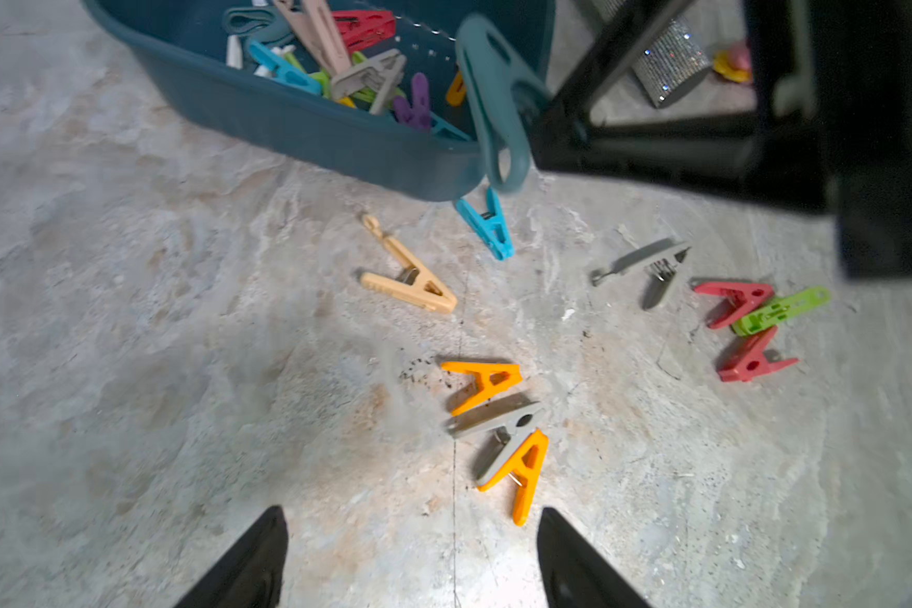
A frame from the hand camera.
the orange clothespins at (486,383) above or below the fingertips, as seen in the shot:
Above.
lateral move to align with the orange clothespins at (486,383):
Right: 4.3 centimeters.
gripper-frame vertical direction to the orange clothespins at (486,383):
Down.
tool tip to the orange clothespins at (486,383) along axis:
10.2 centimeters.
